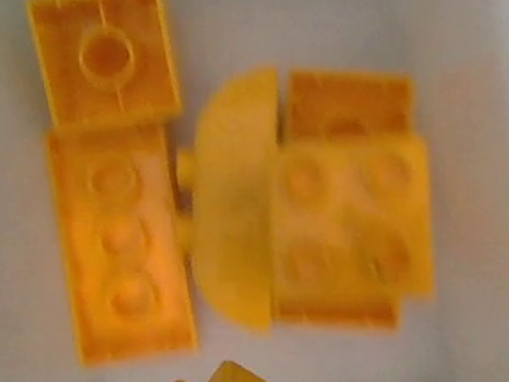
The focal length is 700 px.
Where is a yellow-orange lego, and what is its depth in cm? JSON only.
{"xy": [103, 39], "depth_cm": 16.6}
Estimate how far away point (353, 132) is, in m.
0.174
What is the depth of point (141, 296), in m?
0.185
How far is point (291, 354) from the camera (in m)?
0.196
